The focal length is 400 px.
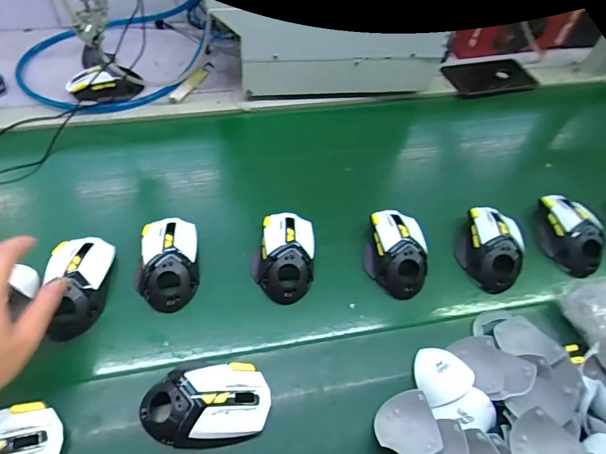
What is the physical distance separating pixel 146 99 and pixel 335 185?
0.34 metres

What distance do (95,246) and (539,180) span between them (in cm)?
101.5

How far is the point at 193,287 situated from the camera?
46.4 cm

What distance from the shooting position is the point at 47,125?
0.58 m

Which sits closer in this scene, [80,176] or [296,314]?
[296,314]

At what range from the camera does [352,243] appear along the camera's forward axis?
0.54 meters

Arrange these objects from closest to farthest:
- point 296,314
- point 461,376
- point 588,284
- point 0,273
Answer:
point 0,273 < point 461,376 < point 296,314 < point 588,284

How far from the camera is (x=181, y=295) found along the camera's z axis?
446 millimetres

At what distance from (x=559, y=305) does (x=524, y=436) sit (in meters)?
0.19

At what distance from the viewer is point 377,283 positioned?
0.49 meters

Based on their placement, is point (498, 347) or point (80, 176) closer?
point (498, 347)

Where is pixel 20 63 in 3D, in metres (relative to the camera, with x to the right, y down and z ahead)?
(-0.489, -0.284, 0.663)

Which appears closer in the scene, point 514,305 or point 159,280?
point 159,280

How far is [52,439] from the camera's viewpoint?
340 mm

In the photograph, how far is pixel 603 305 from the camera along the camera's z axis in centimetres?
49.0

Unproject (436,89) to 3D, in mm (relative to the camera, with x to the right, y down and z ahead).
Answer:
(241, -250, 753)

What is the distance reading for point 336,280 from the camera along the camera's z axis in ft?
1.64

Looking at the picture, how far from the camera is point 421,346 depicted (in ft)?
1.49

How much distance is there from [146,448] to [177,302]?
0.480 ft

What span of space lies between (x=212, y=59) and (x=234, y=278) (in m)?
0.47

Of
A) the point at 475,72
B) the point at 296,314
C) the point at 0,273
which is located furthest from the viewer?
the point at 475,72

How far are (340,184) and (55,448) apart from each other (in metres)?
0.46

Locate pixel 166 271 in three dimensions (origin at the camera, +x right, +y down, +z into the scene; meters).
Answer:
(-0.154, 0.050, 0.441)
